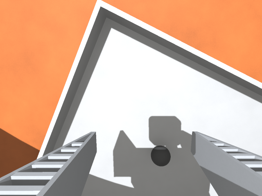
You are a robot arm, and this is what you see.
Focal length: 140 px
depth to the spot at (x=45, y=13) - 0.170 m
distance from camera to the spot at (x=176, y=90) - 0.183 m
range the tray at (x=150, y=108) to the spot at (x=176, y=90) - 0.041 m
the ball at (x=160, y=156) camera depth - 0.176 m
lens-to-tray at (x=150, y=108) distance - 0.189 m
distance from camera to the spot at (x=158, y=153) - 0.178 m
